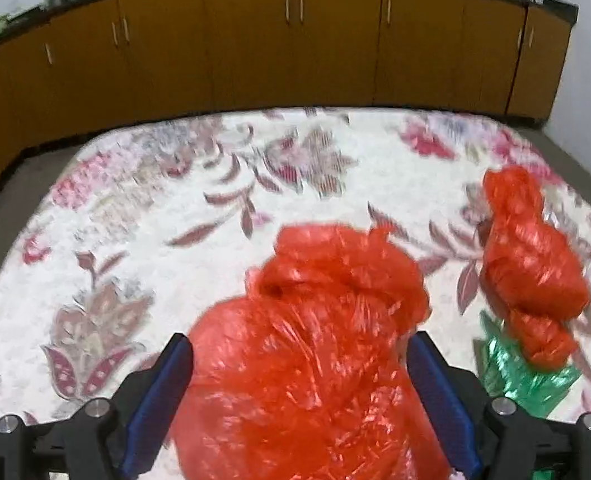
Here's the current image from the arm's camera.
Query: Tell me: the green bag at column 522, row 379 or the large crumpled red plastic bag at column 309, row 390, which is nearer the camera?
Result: the large crumpled red plastic bag
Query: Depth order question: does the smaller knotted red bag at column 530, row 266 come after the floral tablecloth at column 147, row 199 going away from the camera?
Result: no
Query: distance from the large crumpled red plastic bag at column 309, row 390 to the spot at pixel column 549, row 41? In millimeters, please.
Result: around 2105 mm
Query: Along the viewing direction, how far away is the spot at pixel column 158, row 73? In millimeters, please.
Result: around 1322 mm
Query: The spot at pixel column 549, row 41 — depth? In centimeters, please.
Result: around 123.4 cm
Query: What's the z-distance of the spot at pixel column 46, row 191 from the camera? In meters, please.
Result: around 1.198 m
